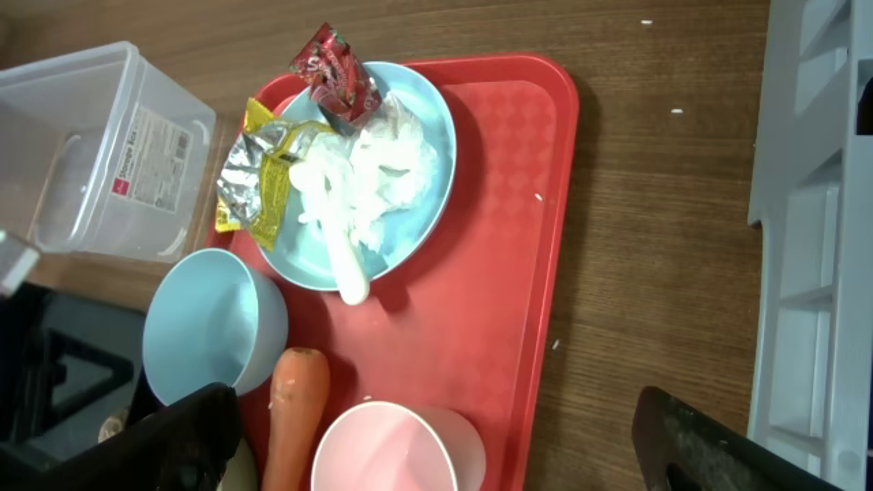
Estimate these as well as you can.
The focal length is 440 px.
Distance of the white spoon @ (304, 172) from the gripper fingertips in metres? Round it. 0.29 metres
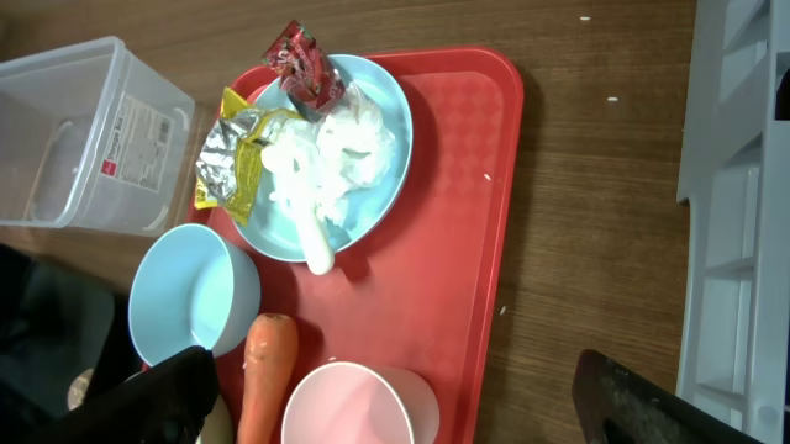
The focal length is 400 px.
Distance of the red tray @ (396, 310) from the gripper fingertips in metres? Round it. 0.20 metres
